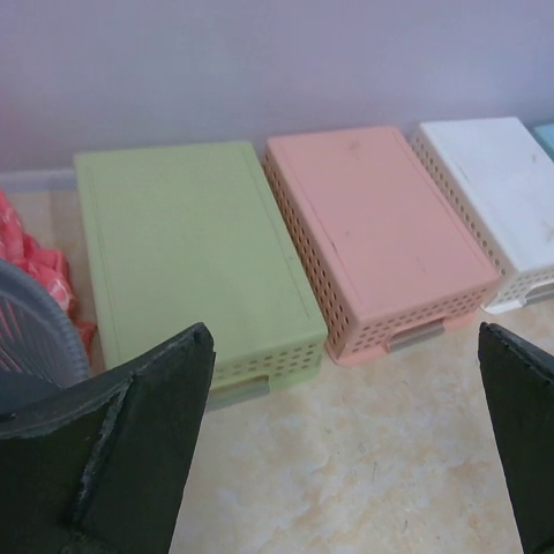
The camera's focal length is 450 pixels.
Locate a pink box with one point. If it isn't there, say absent.
373,231
